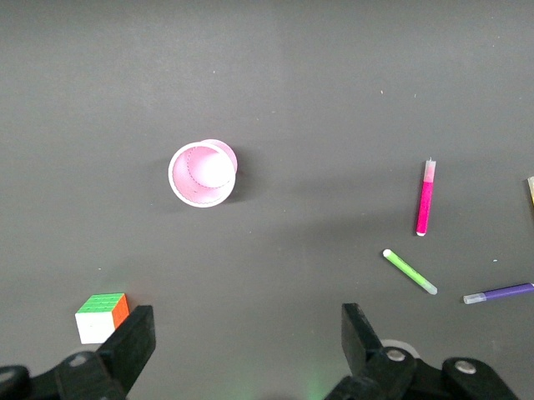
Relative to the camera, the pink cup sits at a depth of 20.9 inches.
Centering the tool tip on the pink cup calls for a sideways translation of 3.9 inches left.
